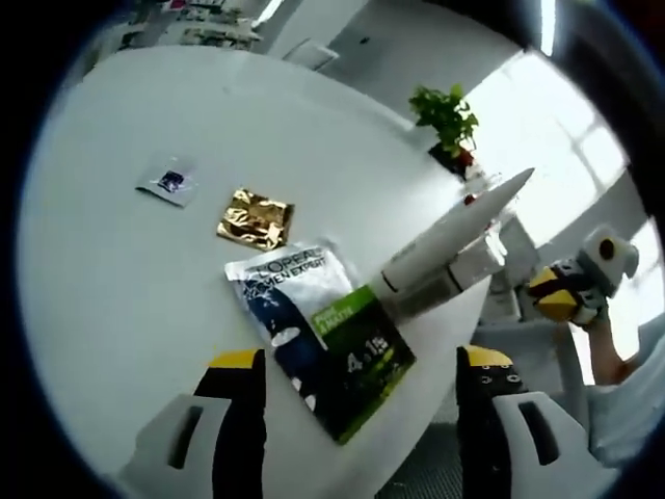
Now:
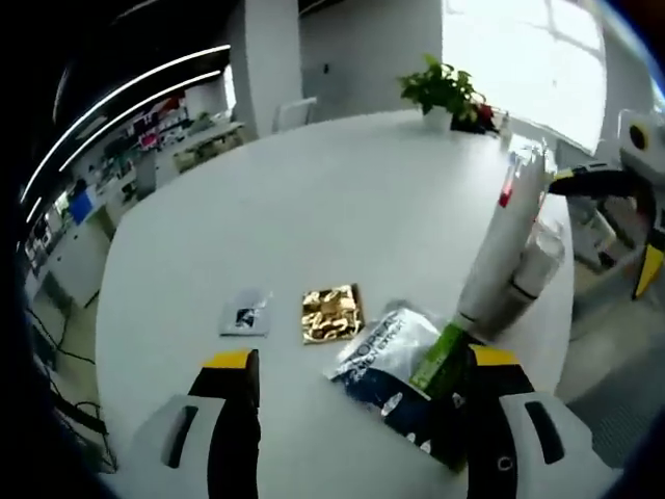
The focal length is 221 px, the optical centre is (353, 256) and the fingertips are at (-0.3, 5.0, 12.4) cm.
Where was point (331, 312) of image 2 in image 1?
[257, 217]
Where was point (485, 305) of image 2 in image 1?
[412, 279]
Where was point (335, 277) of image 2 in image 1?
[275, 191]
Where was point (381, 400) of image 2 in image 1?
[275, 328]
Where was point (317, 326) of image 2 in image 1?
[237, 223]
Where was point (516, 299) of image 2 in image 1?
[444, 285]
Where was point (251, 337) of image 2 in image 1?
[167, 203]
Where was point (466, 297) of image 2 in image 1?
[397, 262]
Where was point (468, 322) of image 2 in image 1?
[386, 290]
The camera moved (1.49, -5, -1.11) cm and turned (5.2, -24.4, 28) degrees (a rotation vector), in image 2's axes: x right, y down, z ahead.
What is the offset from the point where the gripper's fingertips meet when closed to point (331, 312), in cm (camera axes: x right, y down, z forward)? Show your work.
In image 1: (257, 217)
Lens distortion: small
With the camera's turn undone = (257, 217) rotated by (-5.2, 24.4, -28) degrees = (352, 263)
Disparity in y = 263 − 312 = -49 px
Pixels from centre = 263 − 256 = 7 px
Depth = (focal length × move down − pixels from centre × move ahead) / disparity = (221 × (-5) − 7 × (-1.11)) / (-49) = (-1105 − (-7.77)) / (-49) = -1097.23 / (-49) = 22.4 cm
Right of the camera ≈ -2.3 cm
Down from the camera ≈ 5.9 cm
Offset = (right, down, depth) − fingertips = (-2.3, 5.9, 22.4) − (-0.3, 5.0, 12.4) = (-2.0, 0.9, 10.0) cm
Between the fingers? no
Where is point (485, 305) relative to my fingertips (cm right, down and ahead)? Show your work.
In image 1: (412, 279)
Lens distortion: too large to triangulate
Depth ≈ 15.2 cm
Right of the camera ≈ 10.7 cm
Down from the camera ≈ 3.9 cm
Offset = (right, down, depth) − fingertips = (10.7, 3.9, 15.2) − (-0.3, 5.0, 12.4) = (11.0, -1.1, 2.8) cm
Between the fingers? no
